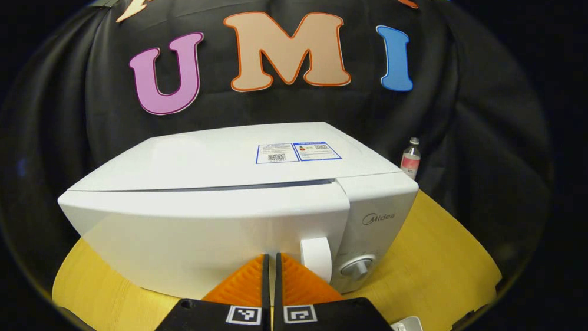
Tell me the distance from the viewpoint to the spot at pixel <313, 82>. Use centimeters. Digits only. 49
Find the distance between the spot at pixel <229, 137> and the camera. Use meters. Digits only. 0.26
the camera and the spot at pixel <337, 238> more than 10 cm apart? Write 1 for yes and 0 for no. 1
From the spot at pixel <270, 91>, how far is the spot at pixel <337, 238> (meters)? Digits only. 0.48
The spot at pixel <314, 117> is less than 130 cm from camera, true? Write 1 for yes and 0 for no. 1
